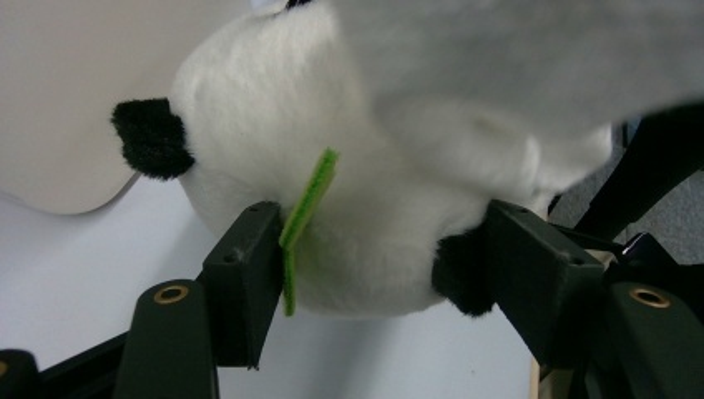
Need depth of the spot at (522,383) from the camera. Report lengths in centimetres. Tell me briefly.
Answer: 20.9 centimeters or so.
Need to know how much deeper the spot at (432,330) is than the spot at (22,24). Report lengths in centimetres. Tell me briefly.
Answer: 6.7 centimeters, approximately.
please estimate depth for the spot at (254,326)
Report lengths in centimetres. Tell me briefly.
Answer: I'd estimate 7.1 centimeters.
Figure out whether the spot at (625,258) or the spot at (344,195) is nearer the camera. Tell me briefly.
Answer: The spot at (344,195) sits closer.
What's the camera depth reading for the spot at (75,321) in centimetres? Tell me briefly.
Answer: About 21.2 centimeters from the camera.
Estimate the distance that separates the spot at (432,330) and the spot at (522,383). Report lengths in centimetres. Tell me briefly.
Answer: About 5.8 centimeters, straight-line.
